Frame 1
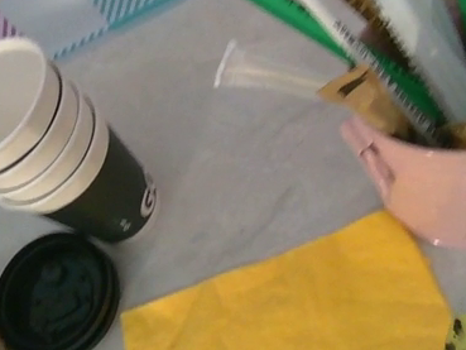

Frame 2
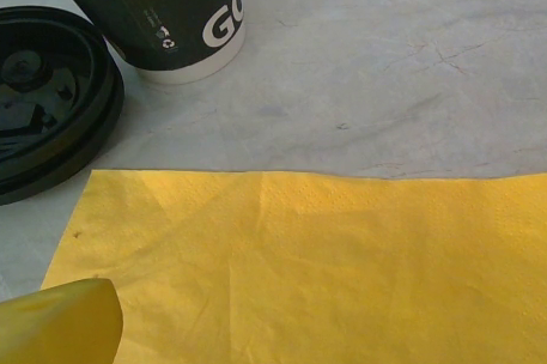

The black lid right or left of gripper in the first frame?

Left

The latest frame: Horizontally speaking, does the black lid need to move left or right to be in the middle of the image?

Right

